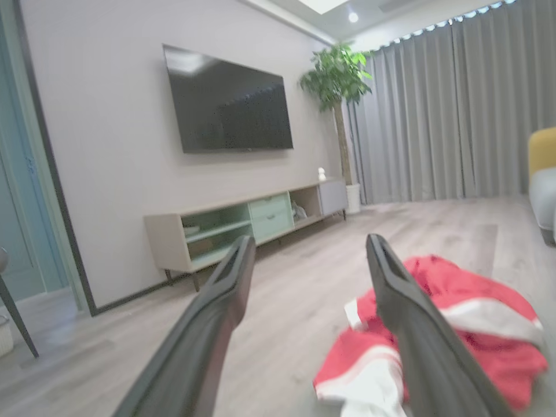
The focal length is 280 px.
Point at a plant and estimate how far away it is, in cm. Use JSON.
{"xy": [333, 81], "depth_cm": 310.4}
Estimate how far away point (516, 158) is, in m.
3.048
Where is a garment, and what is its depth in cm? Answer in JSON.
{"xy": [487, 311], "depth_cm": 29.7}
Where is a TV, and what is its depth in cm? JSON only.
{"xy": [227, 94], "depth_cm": 223.6}
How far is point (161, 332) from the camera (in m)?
1.316
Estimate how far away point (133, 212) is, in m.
1.769
